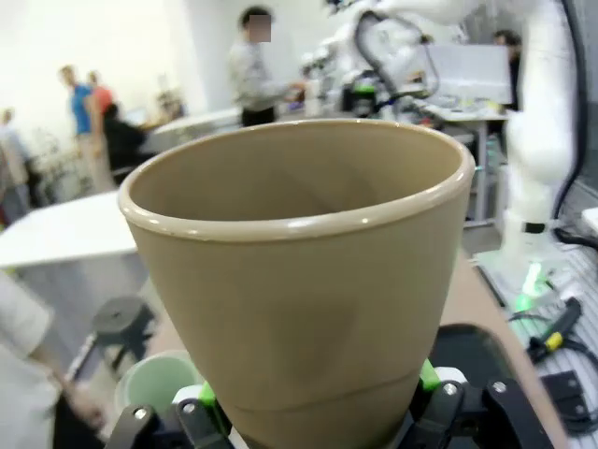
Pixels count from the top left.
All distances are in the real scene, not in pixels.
Pixel [97, 34] and pixel [84, 54] sit about 0.3 metres from each other.
Of the two, pixel [375, 197] and pixel [152, 40], the one nearest the camera is pixel [375, 197].
The distance from the camera to pixel [84, 54] is 3.4 metres.
